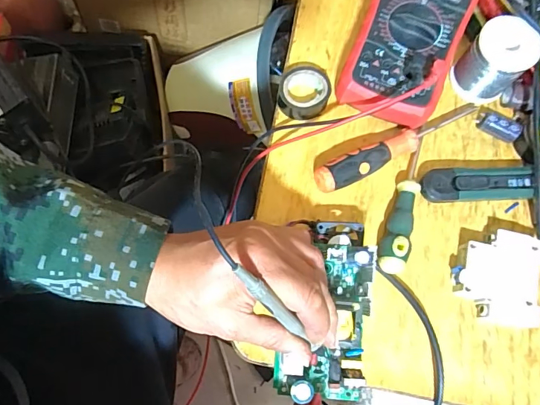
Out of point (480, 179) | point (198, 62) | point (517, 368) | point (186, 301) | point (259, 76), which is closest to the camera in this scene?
point (186, 301)

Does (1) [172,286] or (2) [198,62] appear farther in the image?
(2) [198,62]

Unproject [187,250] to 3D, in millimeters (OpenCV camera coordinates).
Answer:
(-56, 33, 272)

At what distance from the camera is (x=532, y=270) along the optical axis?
36.0 centimetres

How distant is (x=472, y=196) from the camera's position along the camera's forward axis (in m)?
0.38

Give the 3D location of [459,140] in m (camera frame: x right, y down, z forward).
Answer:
(0.176, -0.055, 0.417)

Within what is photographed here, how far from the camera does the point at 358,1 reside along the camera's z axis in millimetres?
458

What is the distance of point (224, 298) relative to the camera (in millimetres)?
259

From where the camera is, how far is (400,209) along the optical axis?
0.37m

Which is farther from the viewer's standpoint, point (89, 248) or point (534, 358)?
point (534, 358)

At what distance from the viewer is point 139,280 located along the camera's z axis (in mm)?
270

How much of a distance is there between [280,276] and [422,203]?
18.8cm

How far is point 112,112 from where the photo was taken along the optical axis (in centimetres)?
72.1

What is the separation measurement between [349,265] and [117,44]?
0.67 metres

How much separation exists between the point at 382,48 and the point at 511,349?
0.28 meters

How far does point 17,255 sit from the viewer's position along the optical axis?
0.26 m

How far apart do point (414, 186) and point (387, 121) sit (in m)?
0.07

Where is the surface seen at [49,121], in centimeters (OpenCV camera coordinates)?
(-33.3, -11.9, 62.2)

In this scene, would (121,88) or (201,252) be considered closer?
(201,252)

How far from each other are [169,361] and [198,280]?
0.25 metres

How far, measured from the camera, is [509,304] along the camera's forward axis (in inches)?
13.87

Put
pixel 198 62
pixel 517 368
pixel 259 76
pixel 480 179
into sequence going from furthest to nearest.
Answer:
pixel 198 62
pixel 259 76
pixel 480 179
pixel 517 368

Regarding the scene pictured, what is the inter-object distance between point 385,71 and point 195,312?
10.53 inches
